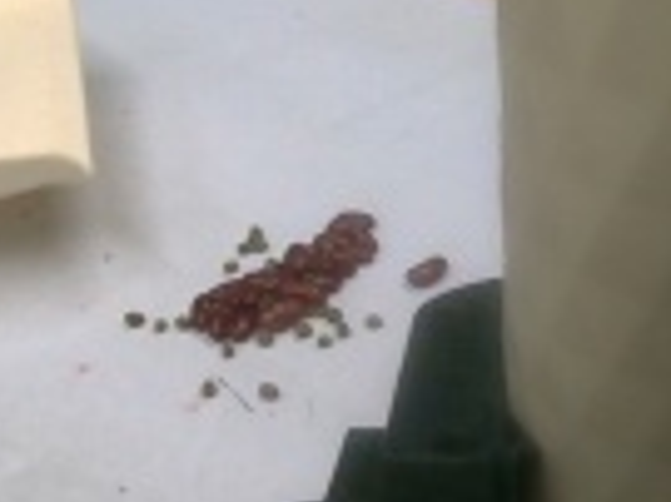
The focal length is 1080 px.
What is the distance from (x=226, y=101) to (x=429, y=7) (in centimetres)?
13.6

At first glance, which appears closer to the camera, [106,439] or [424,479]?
[424,479]

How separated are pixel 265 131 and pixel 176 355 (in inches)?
5.88

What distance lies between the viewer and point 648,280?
0.232 feet

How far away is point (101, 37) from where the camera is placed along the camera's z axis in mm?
580

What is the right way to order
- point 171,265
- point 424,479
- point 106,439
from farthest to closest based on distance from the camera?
point 171,265 → point 106,439 → point 424,479

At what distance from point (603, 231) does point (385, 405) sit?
267 millimetres

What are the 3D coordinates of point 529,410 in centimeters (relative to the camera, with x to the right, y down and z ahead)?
(1.5, 1.2, 8.3)

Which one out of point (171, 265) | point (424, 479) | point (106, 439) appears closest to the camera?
point (424, 479)

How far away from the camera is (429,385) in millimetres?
87

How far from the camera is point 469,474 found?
0.247 feet

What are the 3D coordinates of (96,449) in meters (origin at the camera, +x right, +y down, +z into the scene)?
(-0.068, 0.059, 0.333)

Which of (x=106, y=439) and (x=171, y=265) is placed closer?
(x=106, y=439)

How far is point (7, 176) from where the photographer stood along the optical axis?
0.375 m

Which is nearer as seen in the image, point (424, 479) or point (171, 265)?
point (424, 479)

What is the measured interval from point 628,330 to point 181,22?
1.767 feet

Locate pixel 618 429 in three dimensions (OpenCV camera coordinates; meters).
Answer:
(0.021, 0.013, 0.077)

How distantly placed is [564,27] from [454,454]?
0.031m

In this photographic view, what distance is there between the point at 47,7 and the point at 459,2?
215 mm

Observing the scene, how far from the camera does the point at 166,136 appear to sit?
49.1cm

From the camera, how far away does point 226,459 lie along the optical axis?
0.322 meters

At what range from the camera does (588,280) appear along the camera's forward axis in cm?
7.3

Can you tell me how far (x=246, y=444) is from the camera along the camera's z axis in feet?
1.070
